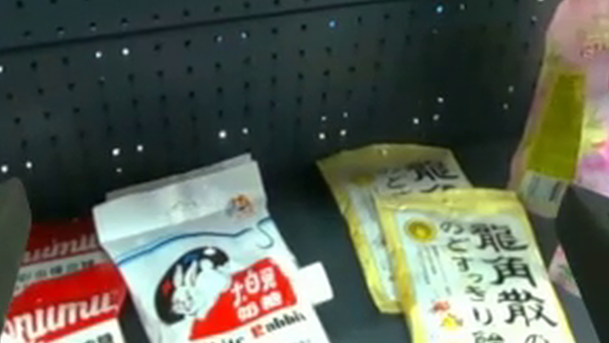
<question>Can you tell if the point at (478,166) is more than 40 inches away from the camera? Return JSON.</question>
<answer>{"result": false}</answer>
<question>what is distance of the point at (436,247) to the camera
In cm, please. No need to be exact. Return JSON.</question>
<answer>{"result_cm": 58}</answer>
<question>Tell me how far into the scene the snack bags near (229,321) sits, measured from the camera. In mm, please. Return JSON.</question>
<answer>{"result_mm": 494}</answer>
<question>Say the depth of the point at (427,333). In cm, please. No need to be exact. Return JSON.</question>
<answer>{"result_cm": 52}</answer>
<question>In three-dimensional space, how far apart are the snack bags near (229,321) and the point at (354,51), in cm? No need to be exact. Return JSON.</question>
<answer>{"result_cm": 27}</answer>
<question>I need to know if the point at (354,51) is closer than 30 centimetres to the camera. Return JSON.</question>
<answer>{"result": false}</answer>
